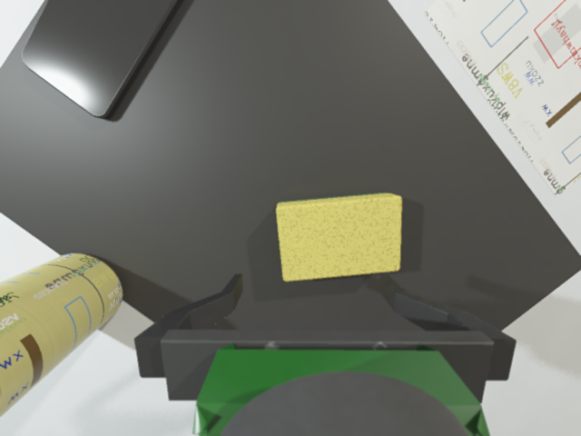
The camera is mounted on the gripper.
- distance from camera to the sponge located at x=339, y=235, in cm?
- 19.7cm
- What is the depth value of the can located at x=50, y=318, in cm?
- 15.9cm
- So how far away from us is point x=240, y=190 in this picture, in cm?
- 21.2cm
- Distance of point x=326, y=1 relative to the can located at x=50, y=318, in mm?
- 304mm
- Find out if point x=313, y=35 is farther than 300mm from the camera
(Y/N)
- N
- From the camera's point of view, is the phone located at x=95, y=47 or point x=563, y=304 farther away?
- Point x=563, y=304
